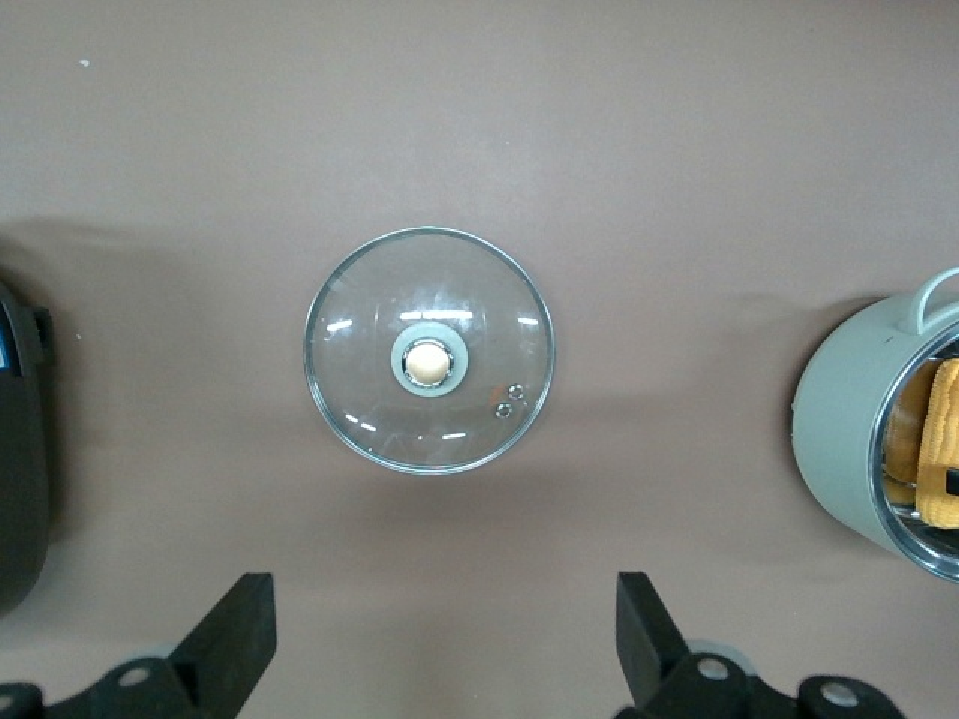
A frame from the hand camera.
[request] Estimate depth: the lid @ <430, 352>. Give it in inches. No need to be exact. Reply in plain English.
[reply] The estimated depth of the lid @ <430, 352> from the camera is 20 inches.
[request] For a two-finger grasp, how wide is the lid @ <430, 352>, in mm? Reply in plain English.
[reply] The width across the lid @ <430, 352> works out to 239 millimetres.
